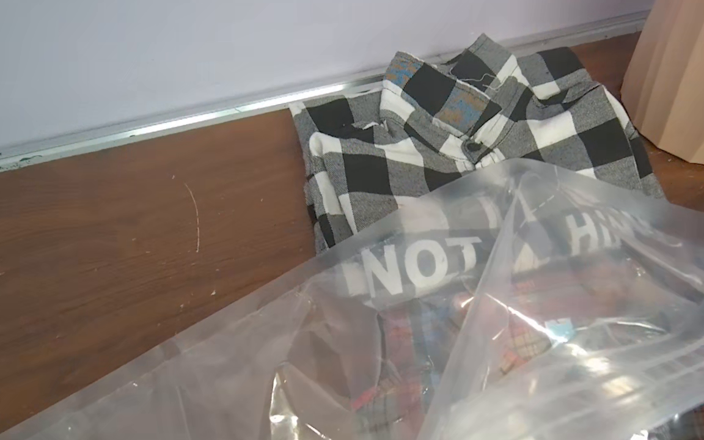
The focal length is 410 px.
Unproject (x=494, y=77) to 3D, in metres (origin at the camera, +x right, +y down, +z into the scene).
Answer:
(0.140, -0.126, 0.401)

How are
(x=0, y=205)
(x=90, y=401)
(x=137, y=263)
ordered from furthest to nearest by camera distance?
(x=0, y=205)
(x=137, y=263)
(x=90, y=401)

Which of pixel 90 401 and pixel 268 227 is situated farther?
pixel 268 227

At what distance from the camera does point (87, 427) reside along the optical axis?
0.29 meters

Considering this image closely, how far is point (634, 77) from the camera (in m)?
0.41

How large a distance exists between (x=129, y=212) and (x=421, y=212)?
250mm

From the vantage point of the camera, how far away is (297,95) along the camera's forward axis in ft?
1.49

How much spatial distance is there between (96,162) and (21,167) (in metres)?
0.06

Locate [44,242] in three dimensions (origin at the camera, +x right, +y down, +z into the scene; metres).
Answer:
(-0.243, 0.021, 0.372)

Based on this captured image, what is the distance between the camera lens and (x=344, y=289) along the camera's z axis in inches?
12.62

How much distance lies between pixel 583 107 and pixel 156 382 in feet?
1.36

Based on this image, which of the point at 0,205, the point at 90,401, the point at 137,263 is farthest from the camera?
the point at 0,205

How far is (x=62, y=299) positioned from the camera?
345 millimetres

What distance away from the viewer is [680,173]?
0.39 metres

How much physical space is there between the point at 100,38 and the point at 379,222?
262 millimetres

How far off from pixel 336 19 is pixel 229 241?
0.22 meters

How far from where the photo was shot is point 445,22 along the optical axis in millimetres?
453

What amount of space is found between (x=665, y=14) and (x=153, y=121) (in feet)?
1.58

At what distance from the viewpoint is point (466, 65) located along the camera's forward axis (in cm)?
40.5

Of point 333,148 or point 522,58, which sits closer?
point 333,148

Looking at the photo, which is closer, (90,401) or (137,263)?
(90,401)

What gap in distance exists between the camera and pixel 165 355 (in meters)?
0.32

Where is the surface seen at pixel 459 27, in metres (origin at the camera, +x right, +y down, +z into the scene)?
(0.121, -0.192, 0.462)
